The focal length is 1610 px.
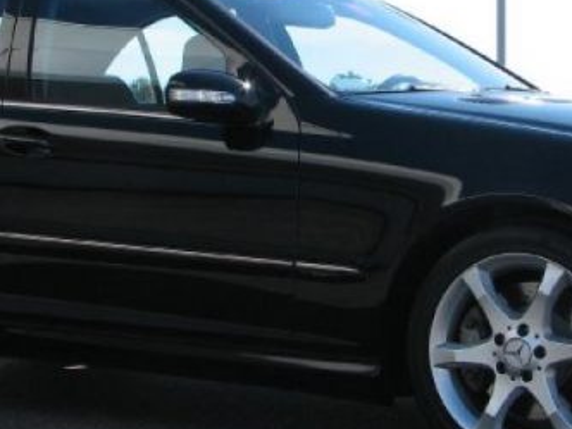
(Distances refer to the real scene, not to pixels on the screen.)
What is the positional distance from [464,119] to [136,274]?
3.81 feet

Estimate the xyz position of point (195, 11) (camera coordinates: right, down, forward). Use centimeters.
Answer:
(-30, -66, 525)

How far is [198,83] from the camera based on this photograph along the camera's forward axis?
4887 mm

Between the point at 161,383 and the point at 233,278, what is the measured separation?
1.49 metres

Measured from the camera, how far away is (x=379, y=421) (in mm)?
5491

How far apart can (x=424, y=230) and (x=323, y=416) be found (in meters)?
1.19

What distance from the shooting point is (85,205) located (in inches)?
205

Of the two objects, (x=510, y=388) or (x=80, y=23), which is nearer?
(x=510, y=388)

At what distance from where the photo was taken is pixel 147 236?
16.7 ft

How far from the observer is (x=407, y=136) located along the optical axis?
15.6 feet

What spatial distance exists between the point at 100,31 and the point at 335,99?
3.28 feet

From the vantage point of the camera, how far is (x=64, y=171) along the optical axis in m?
5.27

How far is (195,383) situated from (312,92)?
1765mm

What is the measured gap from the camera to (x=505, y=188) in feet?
14.9

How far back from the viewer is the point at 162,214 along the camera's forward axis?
504cm

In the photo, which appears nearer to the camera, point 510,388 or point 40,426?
point 510,388

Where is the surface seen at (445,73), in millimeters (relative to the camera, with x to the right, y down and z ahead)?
(554, -491, 5597)

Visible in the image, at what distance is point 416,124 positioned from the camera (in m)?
4.76

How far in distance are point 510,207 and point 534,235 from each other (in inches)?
4.5

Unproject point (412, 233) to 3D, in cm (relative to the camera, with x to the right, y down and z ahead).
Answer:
(37, 5, 467)
